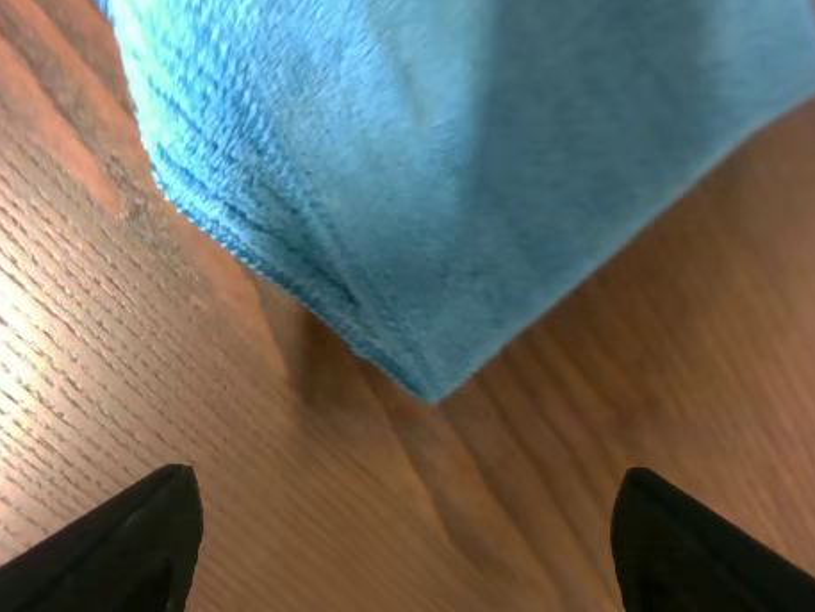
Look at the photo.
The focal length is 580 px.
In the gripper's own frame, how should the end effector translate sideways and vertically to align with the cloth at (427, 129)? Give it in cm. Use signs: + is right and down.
[0.7, -4.3]
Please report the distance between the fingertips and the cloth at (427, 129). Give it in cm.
9.9
